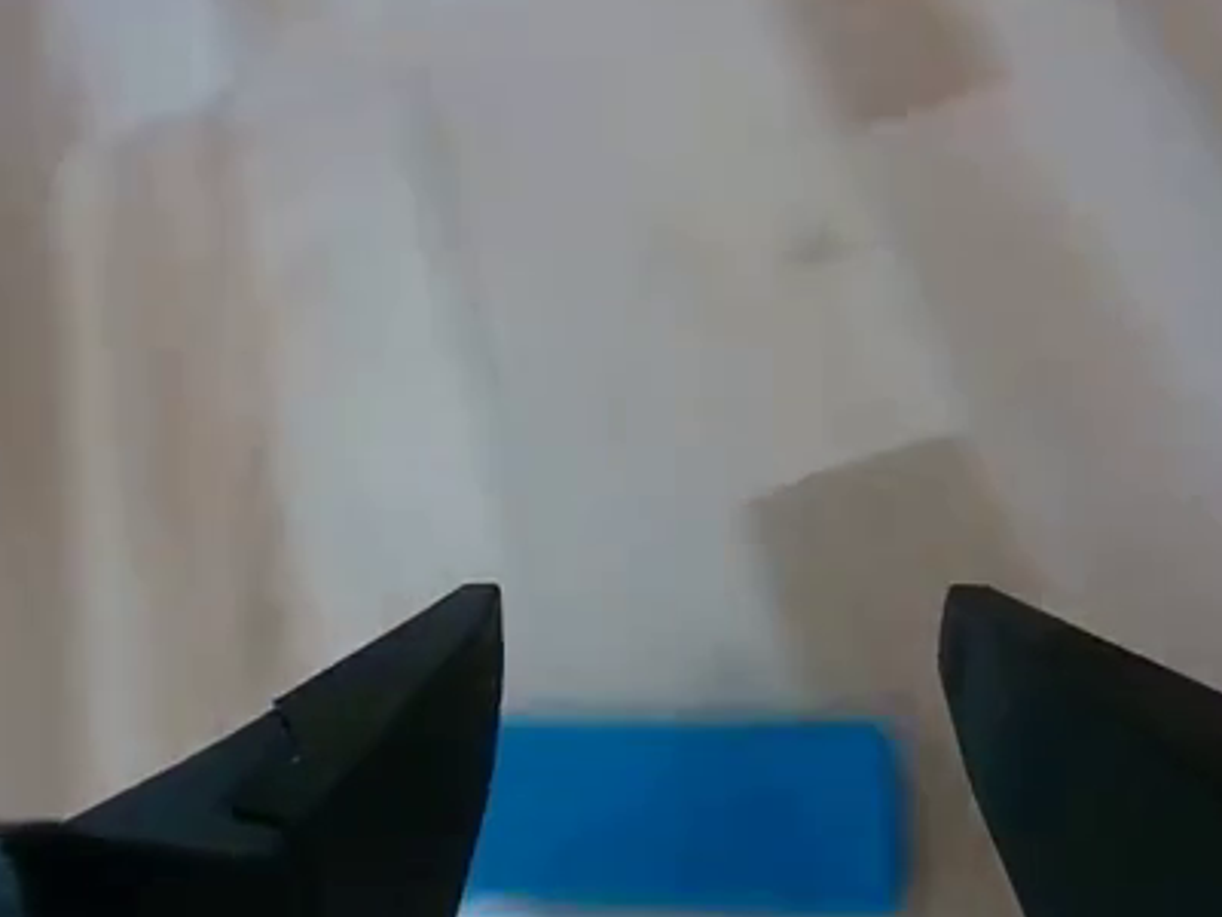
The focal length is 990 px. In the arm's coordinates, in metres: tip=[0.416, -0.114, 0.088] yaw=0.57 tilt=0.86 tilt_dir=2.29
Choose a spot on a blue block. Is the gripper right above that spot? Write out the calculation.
Blue block: at (688, 814)
Where the gripper would land: (762, 755)
Gap right in the image ~ -0.012 m
Gap up in the image ~ -0.009 m
Image right, in the arm's axes = (cos(yaw), sin(yaw)) = (cos(0.57), sin(0.57)) = (0.842, 0.540)
Image up, in the arm's axes = (-sin(yaw), cos(yaw)) = (-0.540, 0.842)
Move = gap right * image right + gap up * image up = -0.012 * (0.842, 0.540) + (-0.009) * (-0.540, 0.842) = (-0.005, -0.014) m
New position = tip + move = (0.416, -0.114) + (-0.005, -0.014) = (0.411, -0.128) m
Length of the move = sqrt((-0.005)**2 + (-0.014)**2) = 0.015 m
Lined up (within 0.02 m)? 0.015 < 0.02, so yes
